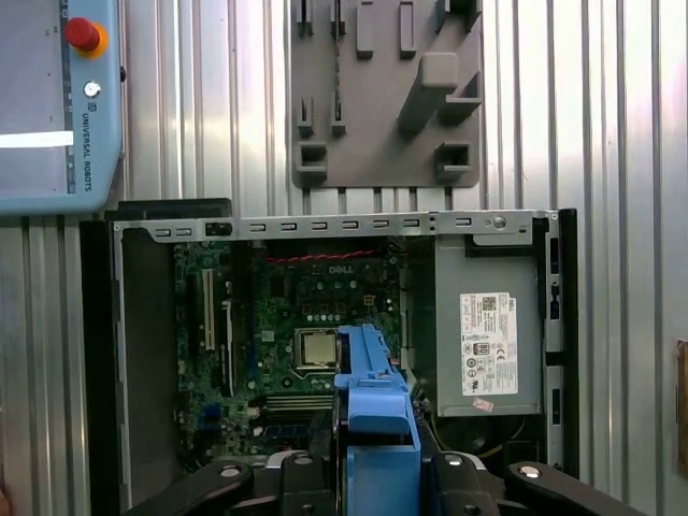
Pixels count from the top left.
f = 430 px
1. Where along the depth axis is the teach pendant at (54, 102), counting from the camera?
0.438 m
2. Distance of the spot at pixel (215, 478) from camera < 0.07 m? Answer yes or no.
no
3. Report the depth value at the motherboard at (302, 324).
0.460 m
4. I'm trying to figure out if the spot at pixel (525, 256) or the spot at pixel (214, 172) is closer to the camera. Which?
the spot at pixel (525, 256)
